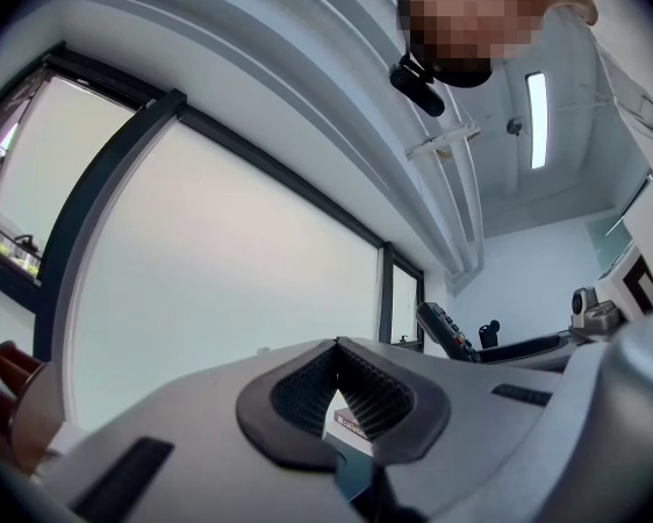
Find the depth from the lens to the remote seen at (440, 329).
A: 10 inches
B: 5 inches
B
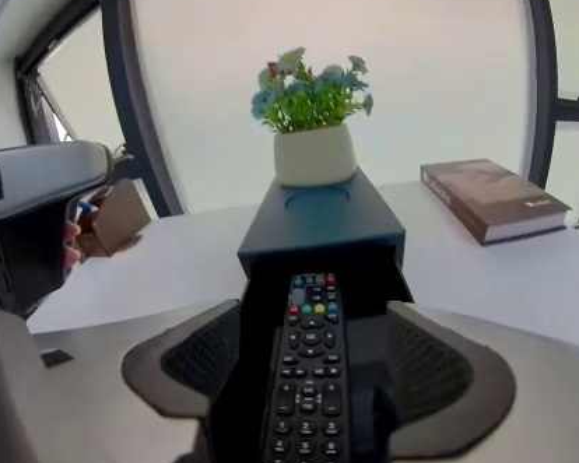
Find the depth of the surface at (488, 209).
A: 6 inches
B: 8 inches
B
